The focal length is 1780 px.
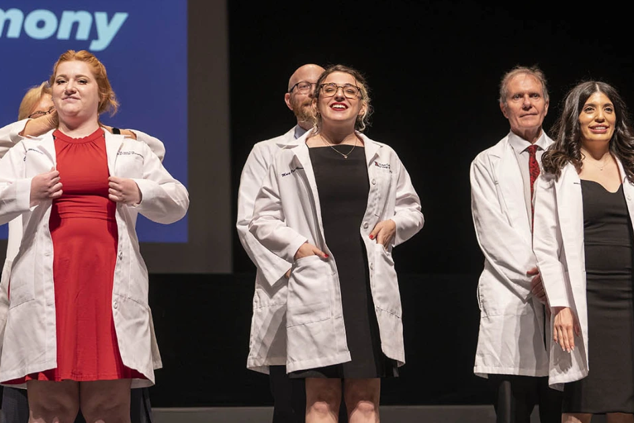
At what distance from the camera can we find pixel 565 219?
5.41 m

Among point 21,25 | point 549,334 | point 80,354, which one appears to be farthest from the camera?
point 21,25

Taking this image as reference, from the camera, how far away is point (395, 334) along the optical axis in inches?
210

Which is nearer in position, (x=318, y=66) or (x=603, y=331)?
(x=603, y=331)

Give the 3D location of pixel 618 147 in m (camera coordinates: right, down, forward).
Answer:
(0.98, -0.21, 5.81)

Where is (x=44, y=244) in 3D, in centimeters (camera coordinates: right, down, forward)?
(-74, 9, 484)

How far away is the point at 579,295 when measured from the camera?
5.29m

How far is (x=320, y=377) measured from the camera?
5.24 metres

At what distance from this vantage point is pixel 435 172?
32.1 feet

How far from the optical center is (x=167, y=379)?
855 cm

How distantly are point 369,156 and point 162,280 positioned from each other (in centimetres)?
323

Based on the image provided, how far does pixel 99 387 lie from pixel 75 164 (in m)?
0.63

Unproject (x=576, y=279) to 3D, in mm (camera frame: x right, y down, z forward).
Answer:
(775, 204, 5316)

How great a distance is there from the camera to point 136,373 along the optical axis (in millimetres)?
4836

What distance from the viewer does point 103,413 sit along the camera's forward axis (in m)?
4.85

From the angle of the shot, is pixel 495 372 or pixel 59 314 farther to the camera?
pixel 495 372

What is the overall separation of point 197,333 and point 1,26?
179cm

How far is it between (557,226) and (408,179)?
0.57m

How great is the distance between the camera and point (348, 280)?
537cm

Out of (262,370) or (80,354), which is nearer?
(80,354)

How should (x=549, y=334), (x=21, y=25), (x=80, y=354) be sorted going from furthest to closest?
1. (x=21, y=25)
2. (x=549, y=334)
3. (x=80, y=354)

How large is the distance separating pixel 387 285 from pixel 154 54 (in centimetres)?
393

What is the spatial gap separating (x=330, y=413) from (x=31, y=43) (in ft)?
13.2
